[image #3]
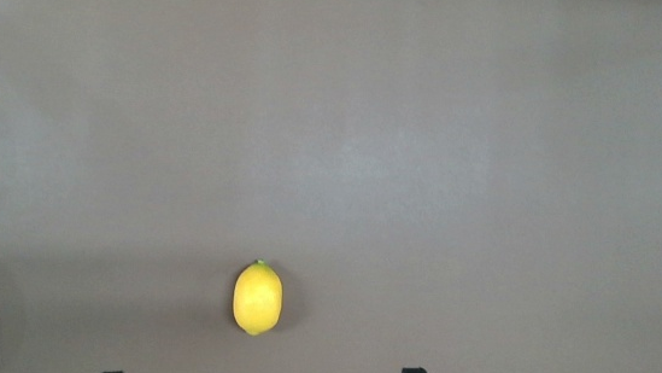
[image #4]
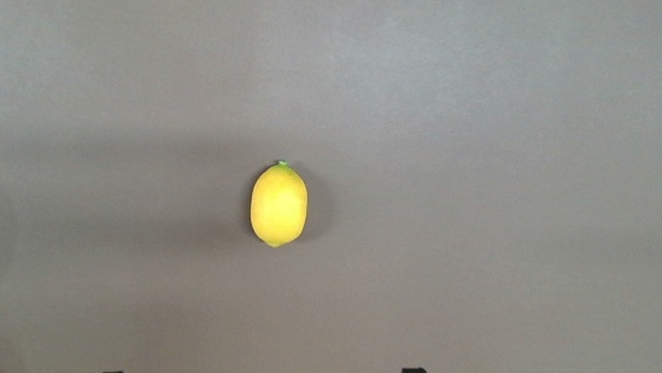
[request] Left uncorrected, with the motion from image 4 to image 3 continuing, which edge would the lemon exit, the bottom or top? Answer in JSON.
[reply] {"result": "bottom"}
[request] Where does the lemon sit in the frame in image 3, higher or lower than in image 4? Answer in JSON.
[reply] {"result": "lower"}
